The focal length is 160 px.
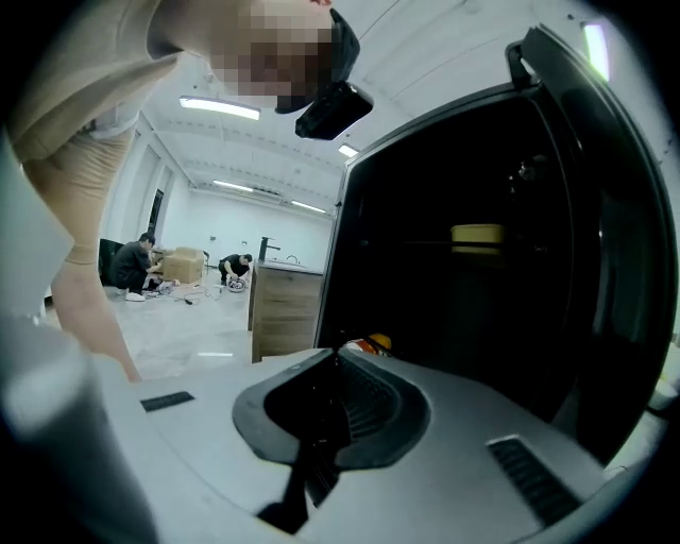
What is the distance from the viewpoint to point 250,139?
2.181 meters

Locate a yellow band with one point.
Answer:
[476,235]

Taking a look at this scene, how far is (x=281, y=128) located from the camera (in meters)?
1.922

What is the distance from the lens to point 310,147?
93.00 inches
